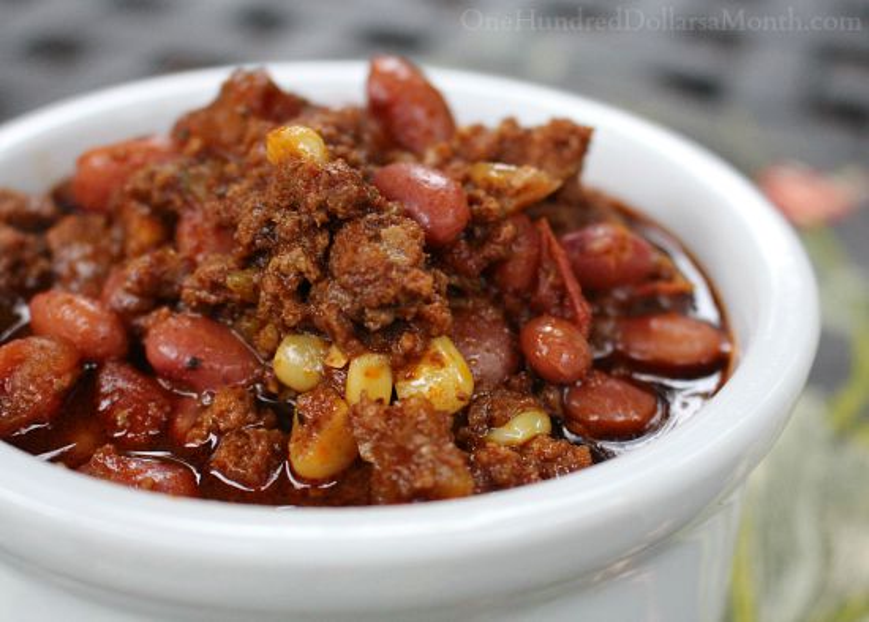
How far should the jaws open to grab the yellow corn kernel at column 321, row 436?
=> 0.7cm.
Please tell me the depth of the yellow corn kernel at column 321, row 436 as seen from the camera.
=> 18.4cm.
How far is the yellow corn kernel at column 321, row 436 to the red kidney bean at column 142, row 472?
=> 2.1cm.
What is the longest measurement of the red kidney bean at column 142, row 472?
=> 1.3cm.
